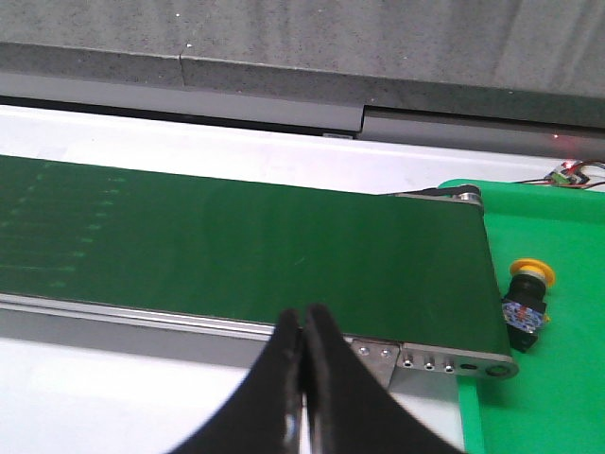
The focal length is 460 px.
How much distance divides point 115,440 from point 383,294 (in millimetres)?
223

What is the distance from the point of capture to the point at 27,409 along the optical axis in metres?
0.355

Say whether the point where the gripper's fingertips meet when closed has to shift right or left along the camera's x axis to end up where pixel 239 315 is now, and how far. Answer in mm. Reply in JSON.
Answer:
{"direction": "left", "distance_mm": 46}

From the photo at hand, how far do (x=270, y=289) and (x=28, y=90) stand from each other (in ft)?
1.568

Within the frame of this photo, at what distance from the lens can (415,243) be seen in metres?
0.390

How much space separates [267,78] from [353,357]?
49.5 cm

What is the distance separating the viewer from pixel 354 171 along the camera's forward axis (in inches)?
21.94

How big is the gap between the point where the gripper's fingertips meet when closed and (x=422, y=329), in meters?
0.237

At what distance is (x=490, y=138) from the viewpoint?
0.587 metres

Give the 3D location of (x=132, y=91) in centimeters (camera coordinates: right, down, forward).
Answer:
(-21.2, -15.9, 59.6)

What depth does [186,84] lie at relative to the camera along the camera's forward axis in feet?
1.850

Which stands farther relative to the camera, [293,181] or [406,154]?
[406,154]

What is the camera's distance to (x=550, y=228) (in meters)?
0.498

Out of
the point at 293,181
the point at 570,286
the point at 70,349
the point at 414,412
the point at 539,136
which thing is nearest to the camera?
the point at 414,412

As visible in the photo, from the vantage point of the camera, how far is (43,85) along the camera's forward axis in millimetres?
607

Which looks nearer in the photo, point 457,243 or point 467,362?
point 467,362

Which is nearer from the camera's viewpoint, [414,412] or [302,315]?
[302,315]

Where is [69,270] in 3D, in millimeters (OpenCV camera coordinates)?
(-176, 42, 358)

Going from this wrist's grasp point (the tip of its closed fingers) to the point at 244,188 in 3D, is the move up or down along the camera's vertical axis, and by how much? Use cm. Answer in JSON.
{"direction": "up", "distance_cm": 5.7}

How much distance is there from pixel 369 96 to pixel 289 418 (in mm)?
512

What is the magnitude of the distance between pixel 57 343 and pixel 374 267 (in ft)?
0.893

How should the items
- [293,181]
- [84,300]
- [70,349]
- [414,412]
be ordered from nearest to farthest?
[84,300] → [414,412] → [70,349] → [293,181]

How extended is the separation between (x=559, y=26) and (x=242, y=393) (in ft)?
2.400

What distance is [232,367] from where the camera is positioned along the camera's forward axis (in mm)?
384

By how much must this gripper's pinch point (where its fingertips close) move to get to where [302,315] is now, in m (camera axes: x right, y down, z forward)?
(-0.001, 0.035, 0.197)

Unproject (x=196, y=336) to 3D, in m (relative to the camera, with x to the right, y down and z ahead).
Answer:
(-0.089, 0.104, 0.403)

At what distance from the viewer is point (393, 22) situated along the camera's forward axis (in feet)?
2.074
